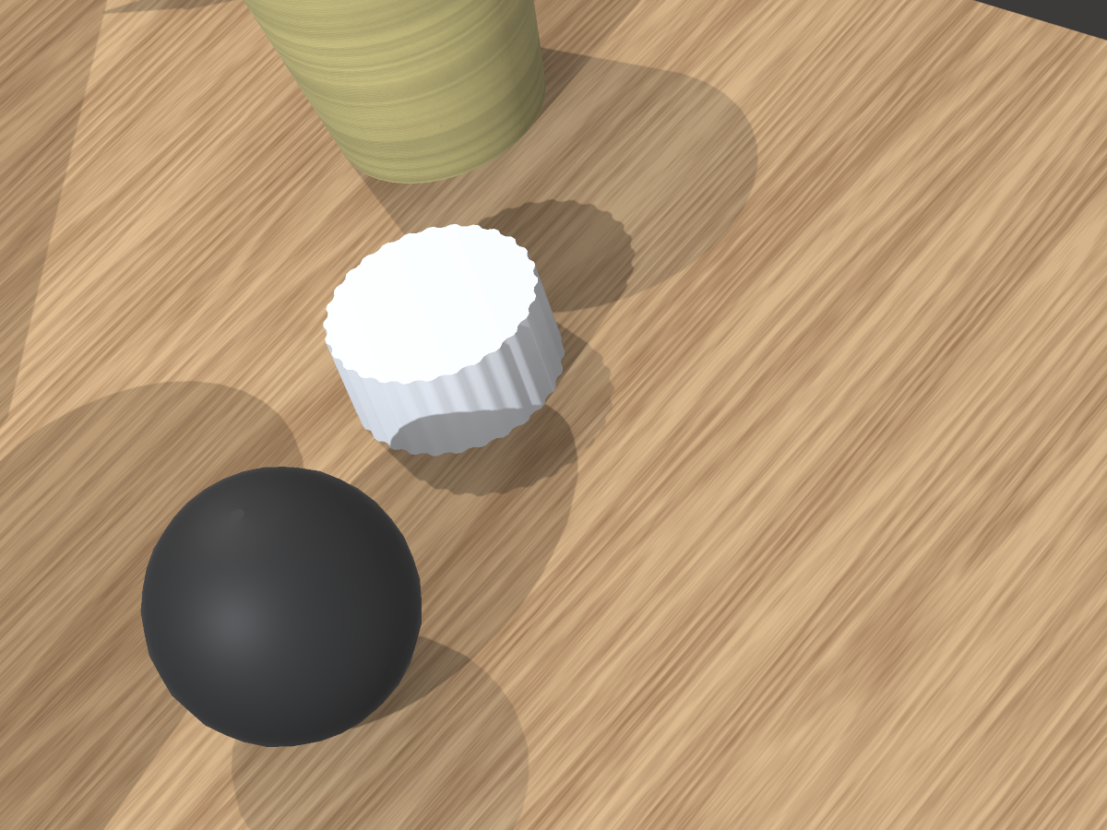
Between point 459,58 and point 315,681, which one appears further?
point 459,58

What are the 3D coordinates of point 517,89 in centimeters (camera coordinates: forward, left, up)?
(78.8, 0.9, 7.7)

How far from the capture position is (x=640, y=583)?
69.0 cm

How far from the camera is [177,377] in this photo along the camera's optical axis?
30.35 inches

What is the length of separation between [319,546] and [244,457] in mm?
102

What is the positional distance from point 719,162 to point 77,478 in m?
0.166

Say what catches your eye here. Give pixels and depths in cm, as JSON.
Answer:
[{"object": "cap", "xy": [445, 339], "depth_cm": 72.1}]

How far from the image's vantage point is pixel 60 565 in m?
0.738

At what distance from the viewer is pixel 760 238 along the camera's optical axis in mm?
752

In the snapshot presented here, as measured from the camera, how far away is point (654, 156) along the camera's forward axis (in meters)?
0.781

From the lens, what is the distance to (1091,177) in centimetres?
73.8

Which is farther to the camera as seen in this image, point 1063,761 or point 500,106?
point 500,106

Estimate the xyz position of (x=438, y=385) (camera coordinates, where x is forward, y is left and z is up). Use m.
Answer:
(0.715, 0.025, 0.006)

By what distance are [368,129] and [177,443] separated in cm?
8.9

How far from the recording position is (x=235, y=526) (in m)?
0.650

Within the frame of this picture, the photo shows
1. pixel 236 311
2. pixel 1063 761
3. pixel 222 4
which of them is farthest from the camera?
pixel 222 4

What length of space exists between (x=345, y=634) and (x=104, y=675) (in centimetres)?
8.6

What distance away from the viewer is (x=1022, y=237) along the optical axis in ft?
2.397
